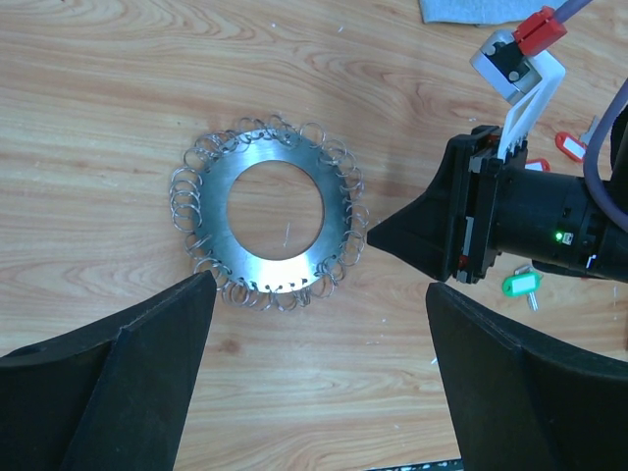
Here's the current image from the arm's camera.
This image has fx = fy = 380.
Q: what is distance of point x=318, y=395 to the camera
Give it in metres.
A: around 0.340 metres
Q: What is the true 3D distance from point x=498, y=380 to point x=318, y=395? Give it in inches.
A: around 10.9 inches
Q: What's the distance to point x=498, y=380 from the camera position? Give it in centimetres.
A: around 8.8 centimetres
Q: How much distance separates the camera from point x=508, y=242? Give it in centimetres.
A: around 24.1 centimetres
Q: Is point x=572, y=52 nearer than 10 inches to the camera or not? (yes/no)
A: no
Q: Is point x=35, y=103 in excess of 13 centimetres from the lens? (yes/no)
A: yes
